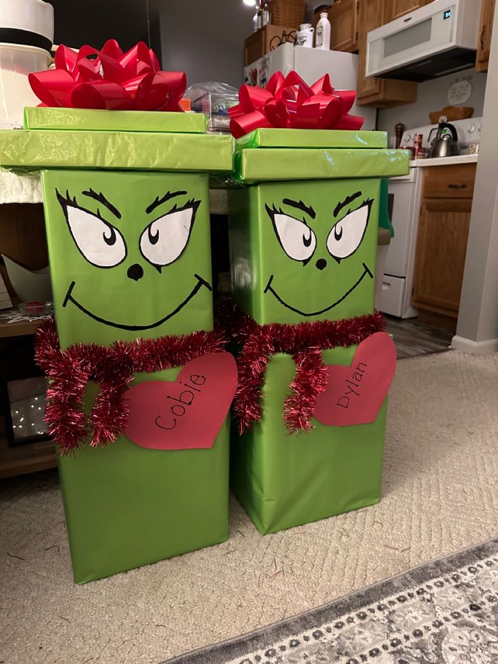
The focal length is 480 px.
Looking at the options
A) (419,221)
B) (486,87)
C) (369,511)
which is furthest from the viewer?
(419,221)

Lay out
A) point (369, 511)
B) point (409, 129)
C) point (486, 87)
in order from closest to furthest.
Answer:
point (369, 511), point (486, 87), point (409, 129)

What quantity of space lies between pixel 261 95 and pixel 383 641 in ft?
3.46

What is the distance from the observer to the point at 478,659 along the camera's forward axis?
80cm

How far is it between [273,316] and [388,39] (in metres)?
2.80

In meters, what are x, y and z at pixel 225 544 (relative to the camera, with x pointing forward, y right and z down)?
(1.07, -0.05, 0.47)

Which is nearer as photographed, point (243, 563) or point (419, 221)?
point (243, 563)

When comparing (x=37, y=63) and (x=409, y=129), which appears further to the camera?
(x=409, y=129)

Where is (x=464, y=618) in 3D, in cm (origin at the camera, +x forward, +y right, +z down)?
(87, 39, 52)

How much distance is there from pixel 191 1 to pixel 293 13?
1.18 meters

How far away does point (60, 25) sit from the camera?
4.31 metres

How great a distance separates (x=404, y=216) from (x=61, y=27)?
11.9ft

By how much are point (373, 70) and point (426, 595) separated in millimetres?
3151

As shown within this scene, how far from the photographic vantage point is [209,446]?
982 mm

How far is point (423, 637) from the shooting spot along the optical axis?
32.9 inches

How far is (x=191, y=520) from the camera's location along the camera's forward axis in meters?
1.02

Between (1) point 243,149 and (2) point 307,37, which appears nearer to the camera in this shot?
(1) point 243,149

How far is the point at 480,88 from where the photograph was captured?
284cm

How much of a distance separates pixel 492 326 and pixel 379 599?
1.77 metres

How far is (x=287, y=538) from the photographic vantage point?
3.56ft

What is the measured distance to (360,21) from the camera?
3.23 meters

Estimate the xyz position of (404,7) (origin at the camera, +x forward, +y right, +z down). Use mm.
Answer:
(2887, 932, -1949)

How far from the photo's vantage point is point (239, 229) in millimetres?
1026
